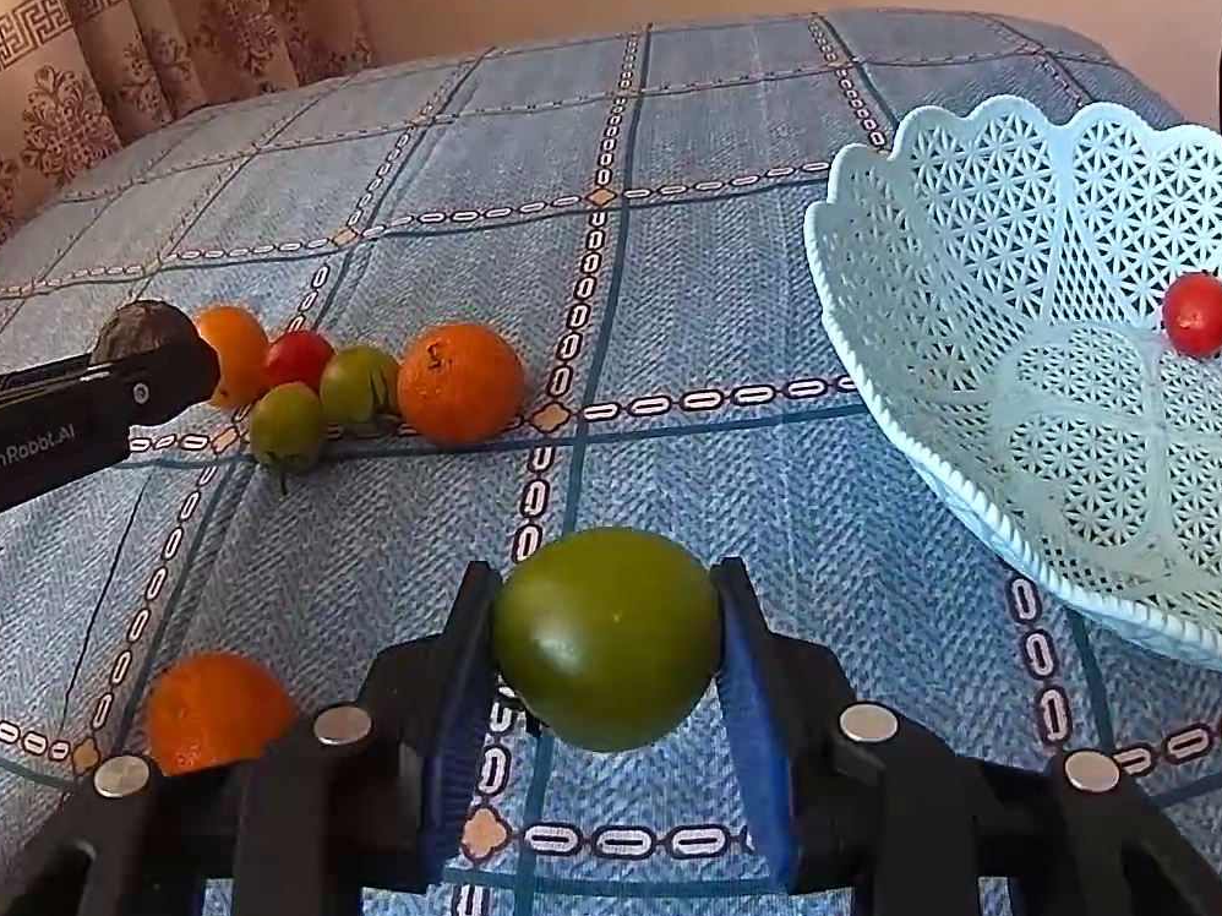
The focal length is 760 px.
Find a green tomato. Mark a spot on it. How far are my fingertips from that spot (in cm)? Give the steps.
Where the fingertips would meet: pixel (610, 597), depth ~ 12.9 cm
Green tomato: pixel (609, 622), depth ~ 9.9 cm
Ahead = object depth - fingertip depth = 9.9 - 12.9 = -3.0 cm
Right of the fingertips ~ 0.0 cm
Down from the fingertips ~ -0.5 cm
Total distance = sqrt(ahead**2 + right**2 + down**2) = sqrt((-3.0)**2 + 0.0**2 + (-0.5)**2) = 3.0 cm
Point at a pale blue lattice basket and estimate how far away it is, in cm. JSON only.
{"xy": [996, 263], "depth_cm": 22.1}
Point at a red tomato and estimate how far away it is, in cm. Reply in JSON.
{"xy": [1200, 319], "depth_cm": 18.1}
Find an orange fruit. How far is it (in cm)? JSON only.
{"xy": [214, 705], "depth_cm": 14.6}
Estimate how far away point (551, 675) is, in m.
0.100
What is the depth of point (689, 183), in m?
0.325
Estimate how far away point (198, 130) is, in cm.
53.1
